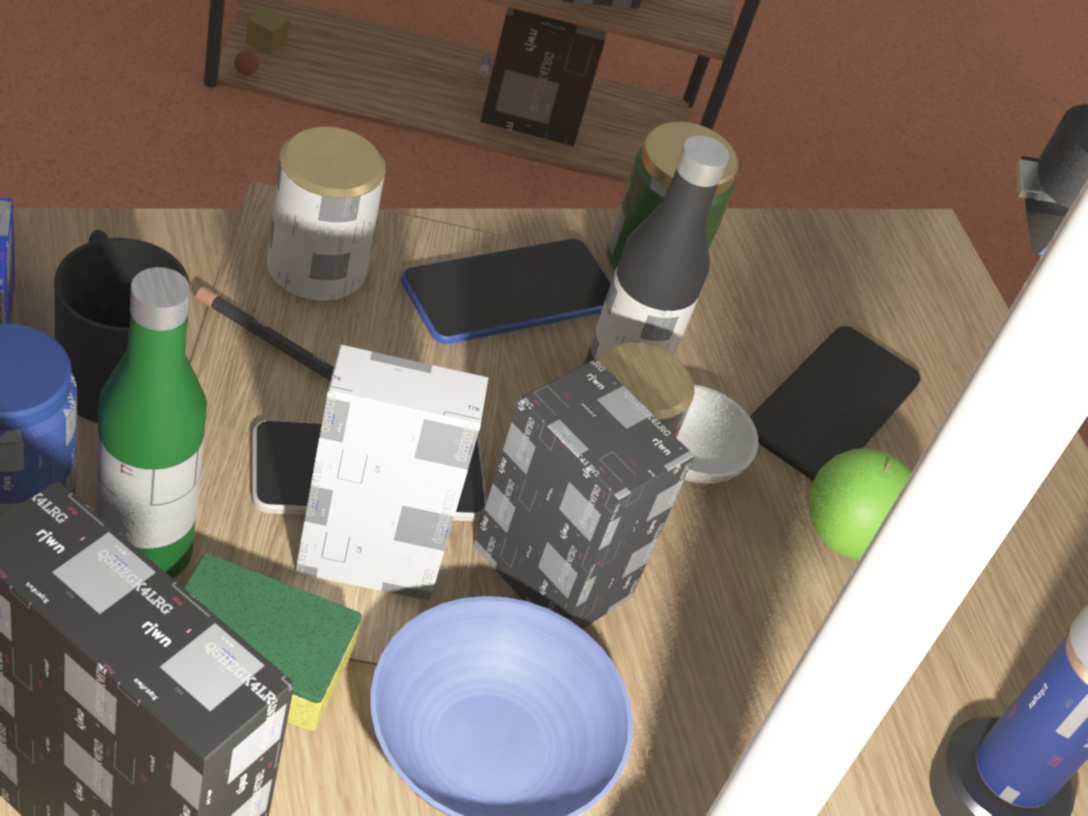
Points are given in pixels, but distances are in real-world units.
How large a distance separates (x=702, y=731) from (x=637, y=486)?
184mm

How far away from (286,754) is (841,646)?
407 millimetres

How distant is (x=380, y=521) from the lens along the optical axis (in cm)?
99.4

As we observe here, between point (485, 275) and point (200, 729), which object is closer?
point (200, 729)

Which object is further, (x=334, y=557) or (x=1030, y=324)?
(x=334, y=557)

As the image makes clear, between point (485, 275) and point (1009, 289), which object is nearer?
point (485, 275)

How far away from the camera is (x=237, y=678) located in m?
0.735

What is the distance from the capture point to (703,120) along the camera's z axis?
2.534 m

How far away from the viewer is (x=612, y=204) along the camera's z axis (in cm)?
260.6

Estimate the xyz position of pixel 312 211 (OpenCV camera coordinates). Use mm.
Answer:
(-161, -136, 1135)

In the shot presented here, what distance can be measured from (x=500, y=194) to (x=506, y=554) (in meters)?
1.566

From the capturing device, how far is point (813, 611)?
111.5 cm

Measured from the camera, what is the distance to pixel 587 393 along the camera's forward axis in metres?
0.990

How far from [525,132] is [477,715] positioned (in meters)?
1.777

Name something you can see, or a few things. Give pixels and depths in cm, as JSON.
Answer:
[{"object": "bowl", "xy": [501, 710], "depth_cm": 100.3}, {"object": "bottle", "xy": [665, 258], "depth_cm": 108.5}]

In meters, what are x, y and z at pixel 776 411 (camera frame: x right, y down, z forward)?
(0.174, 0.002, 1.223)

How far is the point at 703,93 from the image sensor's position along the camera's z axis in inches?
112.50

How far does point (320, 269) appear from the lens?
3.854 feet
